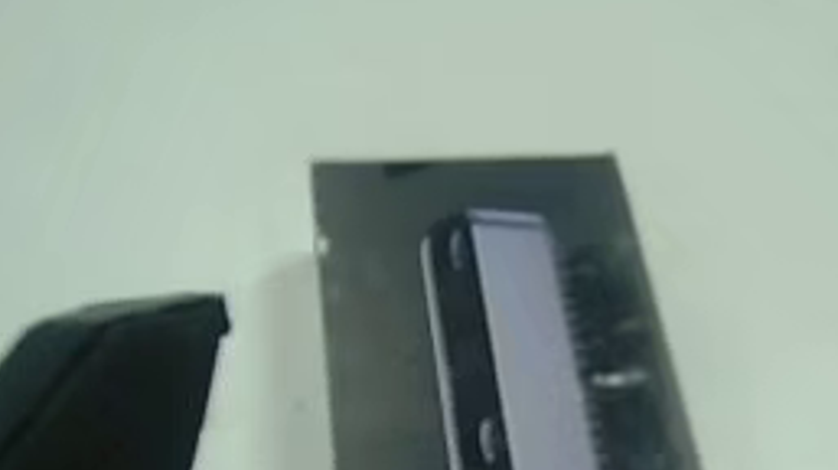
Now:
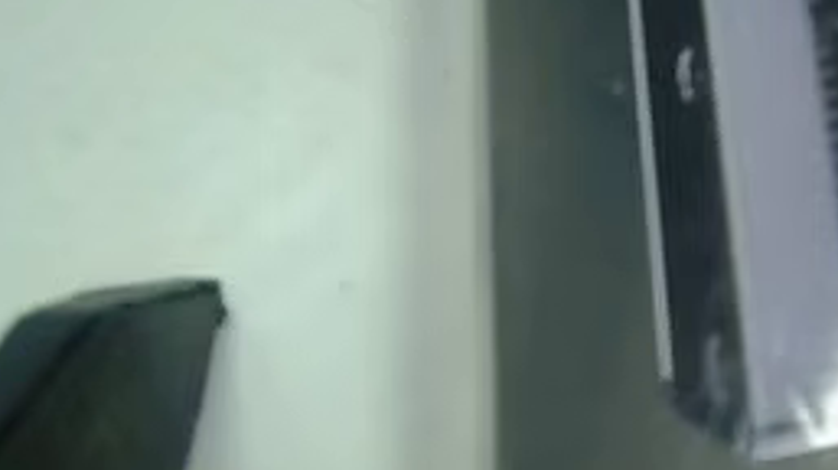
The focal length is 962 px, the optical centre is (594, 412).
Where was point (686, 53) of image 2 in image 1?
[486, 422]
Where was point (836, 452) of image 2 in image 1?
out of view
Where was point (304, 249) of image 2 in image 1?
out of view
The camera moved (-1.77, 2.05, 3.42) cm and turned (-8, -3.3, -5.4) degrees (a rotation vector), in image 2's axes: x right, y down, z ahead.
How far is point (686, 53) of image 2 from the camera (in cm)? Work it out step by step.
In image 1: (486, 422)
Lens distortion: small
With the camera's turn undone = (486, 422) rotated by (8, 3.3, 5.4) degrees = (547, 280)
Parallax in y = 280 - 53 = 227 px
Pixels from centre = 280 - 412 = -132 px
Depth = (focal length * move down - pixels from centre * move ahead) / parallax = (962 * 2.05 - (-132) * 3.42) / 227 = (1972.1 - (-451.44)) / 227 = 2423.54 / 227 = 10.7 cm
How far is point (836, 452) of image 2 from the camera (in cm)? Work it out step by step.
In image 1: out of view, so can't triangulate
Estimated depth ≈ 9.1 cm
